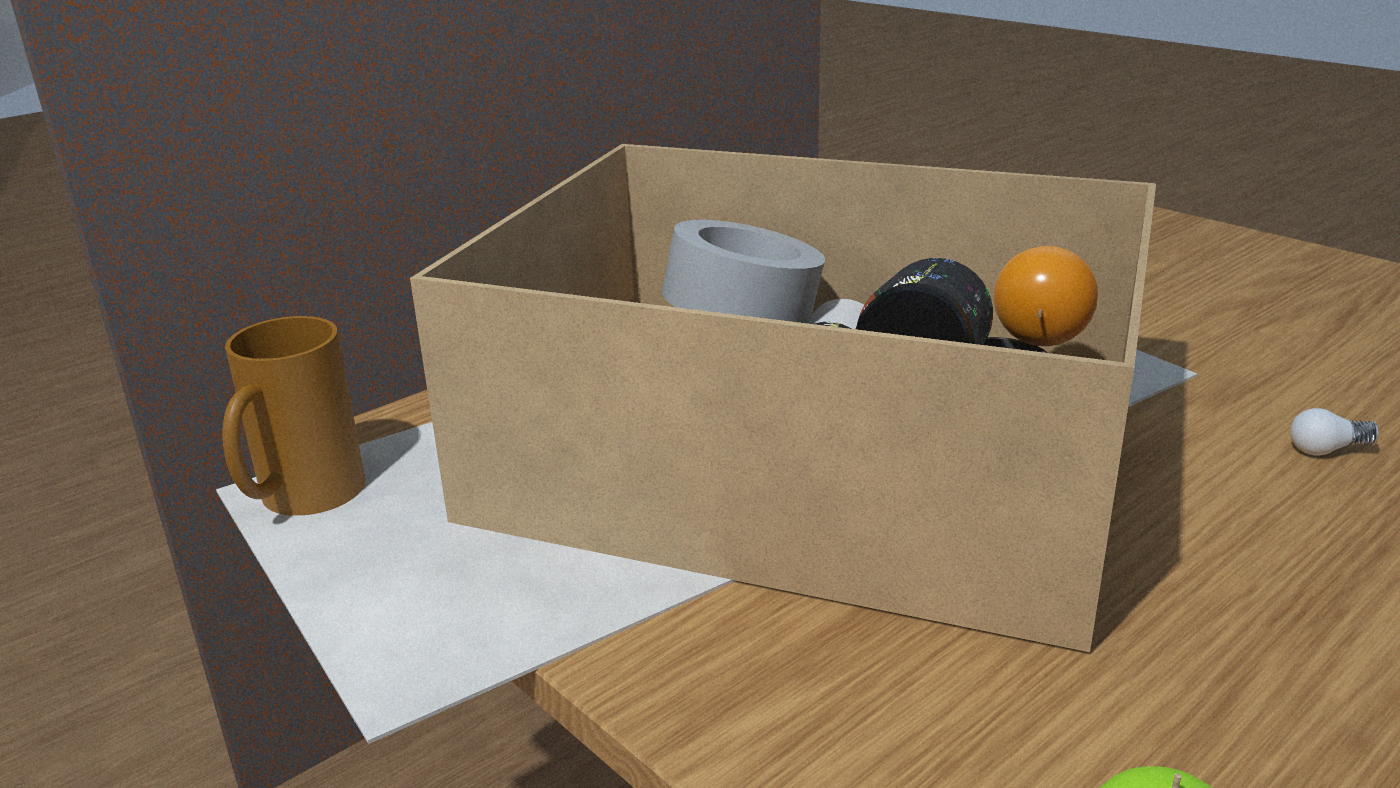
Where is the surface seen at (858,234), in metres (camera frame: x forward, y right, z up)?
(0.885, 0.120, 0.121)

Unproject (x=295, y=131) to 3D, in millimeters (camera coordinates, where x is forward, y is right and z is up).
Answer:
(1131, -392, 254)

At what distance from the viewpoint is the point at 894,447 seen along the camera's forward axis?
0.614 m

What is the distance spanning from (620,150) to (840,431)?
38.8cm

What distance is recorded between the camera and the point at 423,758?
140.4 centimetres

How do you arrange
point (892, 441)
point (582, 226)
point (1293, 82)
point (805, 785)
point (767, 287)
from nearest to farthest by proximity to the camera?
1. point (805, 785)
2. point (892, 441)
3. point (767, 287)
4. point (582, 226)
5. point (1293, 82)

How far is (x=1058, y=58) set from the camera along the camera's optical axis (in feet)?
15.793

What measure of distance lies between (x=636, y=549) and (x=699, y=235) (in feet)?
0.840

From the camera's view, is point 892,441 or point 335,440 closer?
point 892,441

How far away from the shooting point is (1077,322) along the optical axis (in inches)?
29.04

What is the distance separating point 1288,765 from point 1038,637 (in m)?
0.132

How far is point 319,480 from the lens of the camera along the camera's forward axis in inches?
30.08

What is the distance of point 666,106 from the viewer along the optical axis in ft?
4.703

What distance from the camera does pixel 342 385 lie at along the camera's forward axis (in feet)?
2.500

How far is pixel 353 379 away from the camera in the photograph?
126.3cm

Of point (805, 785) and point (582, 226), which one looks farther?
point (582, 226)

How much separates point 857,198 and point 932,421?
1.040ft
